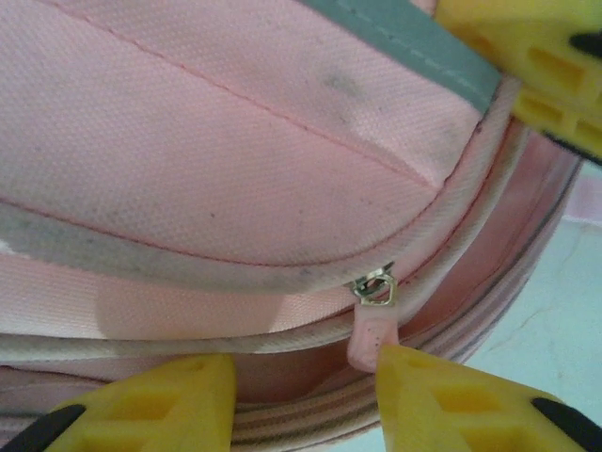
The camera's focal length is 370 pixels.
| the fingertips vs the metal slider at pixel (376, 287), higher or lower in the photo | lower |
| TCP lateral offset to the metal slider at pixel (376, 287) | 16 mm to the right |
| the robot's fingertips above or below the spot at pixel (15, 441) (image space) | above |
